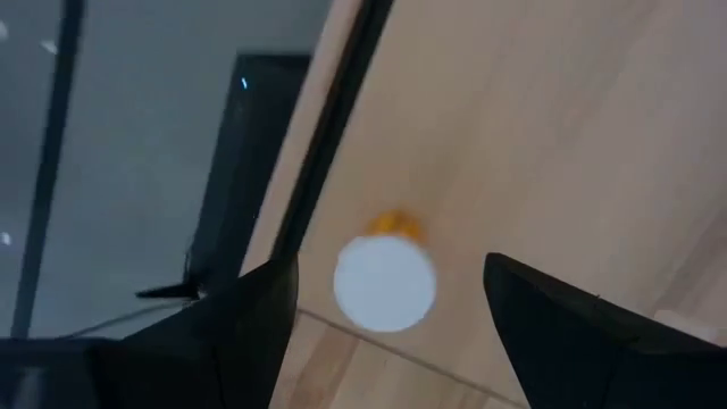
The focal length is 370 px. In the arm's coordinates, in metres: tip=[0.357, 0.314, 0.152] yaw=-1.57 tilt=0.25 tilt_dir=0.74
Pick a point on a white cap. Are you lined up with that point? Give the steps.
White cap: at (384, 277)
Spot straight below the gripper: (410, 233)
Error right in the image ≈ -0.010 m
Error up in the image ≈ -0.019 m
Image right, in the arm's axes = (cos(yaw), sin(yaw)) = (cos(-1.57), sin(-1.57)) = (0.001, -1.000)
Image up, in the arm's axes = (-sin(yaw), cos(yaw)) = (1.000, 0.001)
Move = error right · image right + error up · image up = -0.010 · (0.001, -1.000) + (-0.019) · (1.000, 0.001) = (-0.019, 0.010) m
Target = tip + move = (0.357, 0.314) + (-0.019, 0.010) = (0.338, 0.324) m
Length of the move = √((-0.019)² + 0.010²) = 0.021 m
Lined up (within 0.02 m)? 0.021 ≥ 0.02, so no
